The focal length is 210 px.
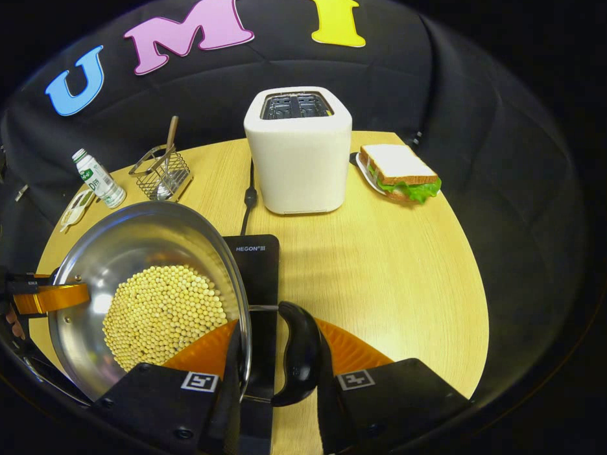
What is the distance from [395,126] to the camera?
25.28 inches

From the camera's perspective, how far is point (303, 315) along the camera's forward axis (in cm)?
12.9

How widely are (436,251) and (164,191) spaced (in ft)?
1.631

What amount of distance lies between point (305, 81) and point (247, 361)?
699mm

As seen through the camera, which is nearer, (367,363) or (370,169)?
(367,363)

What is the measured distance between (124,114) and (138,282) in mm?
677

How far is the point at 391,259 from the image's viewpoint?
0.259 metres

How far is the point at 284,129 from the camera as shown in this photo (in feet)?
0.605

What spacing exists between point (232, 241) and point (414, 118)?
80.8cm

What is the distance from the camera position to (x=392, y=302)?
0.223 meters

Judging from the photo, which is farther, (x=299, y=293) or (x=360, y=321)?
(x=299, y=293)

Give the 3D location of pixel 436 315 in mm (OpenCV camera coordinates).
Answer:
(175, 122, 203)

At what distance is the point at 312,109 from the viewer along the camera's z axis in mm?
263

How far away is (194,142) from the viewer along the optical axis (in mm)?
593

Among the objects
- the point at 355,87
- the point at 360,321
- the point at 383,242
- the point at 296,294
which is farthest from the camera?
the point at 355,87

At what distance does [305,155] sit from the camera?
21.4 cm

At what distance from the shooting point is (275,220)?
319 mm

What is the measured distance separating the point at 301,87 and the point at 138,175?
1.131ft

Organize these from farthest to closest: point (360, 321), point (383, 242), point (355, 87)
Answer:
point (355, 87), point (383, 242), point (360, 321)

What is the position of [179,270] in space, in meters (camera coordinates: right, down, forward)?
(-0.133, 0.053, 0.192)

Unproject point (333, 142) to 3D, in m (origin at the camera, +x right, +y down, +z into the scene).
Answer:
(0.033, -0.099, 0.198)

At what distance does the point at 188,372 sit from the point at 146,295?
0.176 meters

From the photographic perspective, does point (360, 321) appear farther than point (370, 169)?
No
